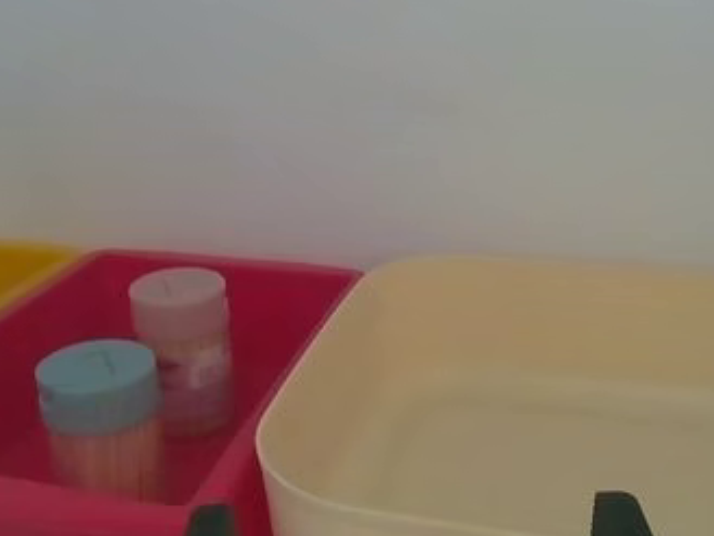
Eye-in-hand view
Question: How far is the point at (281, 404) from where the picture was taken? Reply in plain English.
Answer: Estimated at 35.0 cm.

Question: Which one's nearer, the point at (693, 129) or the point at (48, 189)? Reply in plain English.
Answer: That would be the point at (693, 129).

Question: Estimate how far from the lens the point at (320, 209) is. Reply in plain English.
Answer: Looks like 54.6 cm.

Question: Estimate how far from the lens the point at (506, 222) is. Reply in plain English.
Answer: The depth is 52.0 cm.

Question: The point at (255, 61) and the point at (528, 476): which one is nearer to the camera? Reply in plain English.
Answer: The point at (528, 476), I think.

